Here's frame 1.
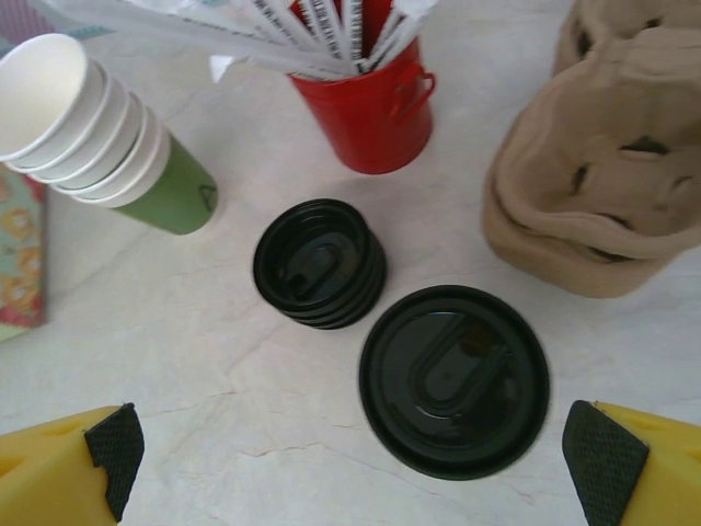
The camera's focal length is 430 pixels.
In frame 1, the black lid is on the right.
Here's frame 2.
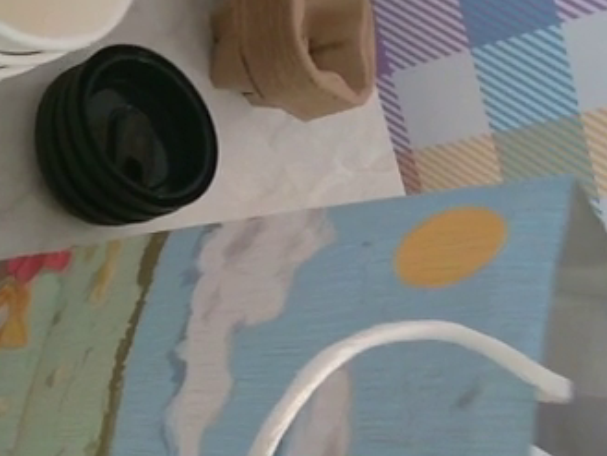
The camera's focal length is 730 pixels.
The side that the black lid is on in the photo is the left.
